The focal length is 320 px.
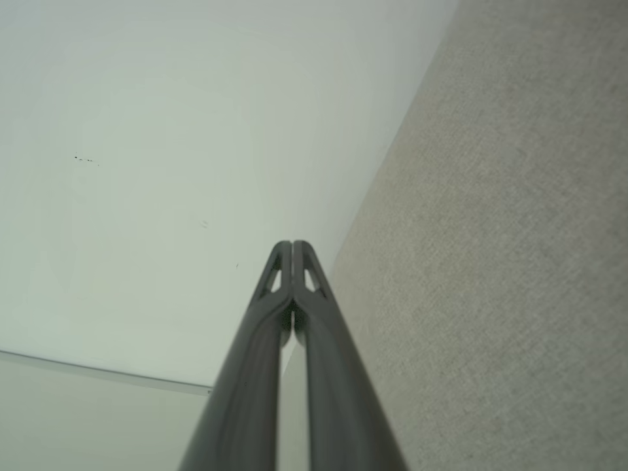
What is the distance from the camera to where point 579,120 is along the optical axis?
167mm

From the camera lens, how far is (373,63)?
0.52 meters

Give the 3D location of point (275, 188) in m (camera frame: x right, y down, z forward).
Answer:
(-0.081, -0.098, 0.653)

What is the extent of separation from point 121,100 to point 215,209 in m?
0.27

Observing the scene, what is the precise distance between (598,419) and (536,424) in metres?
0.03

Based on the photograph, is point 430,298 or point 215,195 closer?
point 430,298

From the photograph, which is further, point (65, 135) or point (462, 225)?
point (65, 135)

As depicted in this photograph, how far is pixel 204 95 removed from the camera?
540 mm

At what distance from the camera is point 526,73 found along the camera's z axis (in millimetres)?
206

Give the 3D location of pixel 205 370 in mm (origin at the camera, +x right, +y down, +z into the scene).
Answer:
(-367, 453, 1044)

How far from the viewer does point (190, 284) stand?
808 mm

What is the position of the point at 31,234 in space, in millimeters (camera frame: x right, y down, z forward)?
(-683, -2, 702)

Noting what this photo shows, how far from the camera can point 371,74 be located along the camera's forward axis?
532mm

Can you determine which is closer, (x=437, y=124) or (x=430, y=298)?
(x=430, y=298)

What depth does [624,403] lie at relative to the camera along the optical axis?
12.8 cm

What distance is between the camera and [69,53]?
48.8cm

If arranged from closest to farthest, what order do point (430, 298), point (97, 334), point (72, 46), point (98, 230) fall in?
point (430, 298)
point (72, 46)
point (98, 230)
point (97, 334)

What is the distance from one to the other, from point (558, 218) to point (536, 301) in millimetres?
44

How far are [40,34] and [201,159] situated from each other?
1.060ft

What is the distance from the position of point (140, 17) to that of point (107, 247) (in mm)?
511

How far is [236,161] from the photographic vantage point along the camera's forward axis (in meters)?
0.61

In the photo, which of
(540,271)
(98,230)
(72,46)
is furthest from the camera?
(98,230)

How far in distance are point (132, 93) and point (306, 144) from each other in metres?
0.32
